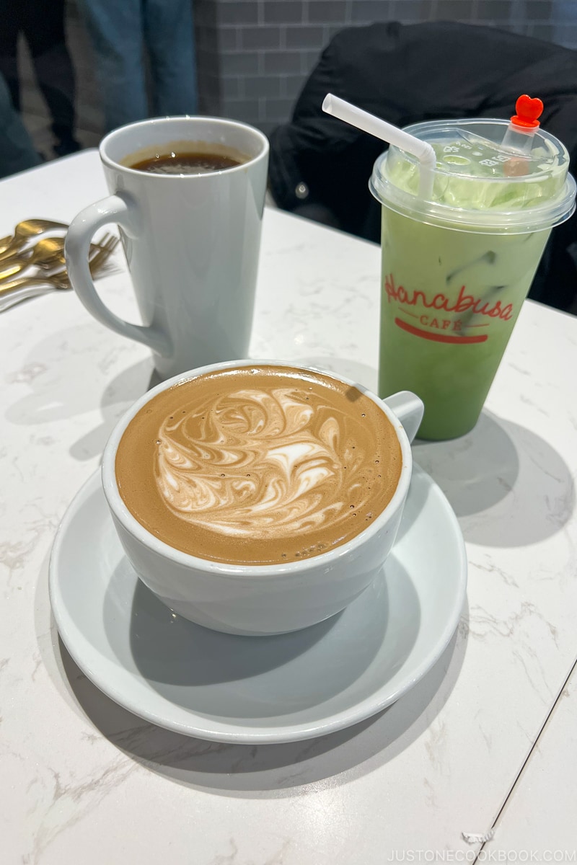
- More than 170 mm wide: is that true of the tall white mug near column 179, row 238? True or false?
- False
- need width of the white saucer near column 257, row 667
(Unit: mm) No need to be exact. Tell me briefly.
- It measures about 160 mm.
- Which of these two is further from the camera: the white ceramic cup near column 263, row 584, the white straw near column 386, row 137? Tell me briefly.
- I think the white straw.
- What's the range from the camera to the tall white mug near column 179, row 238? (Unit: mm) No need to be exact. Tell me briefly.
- Depth: 434 mm.
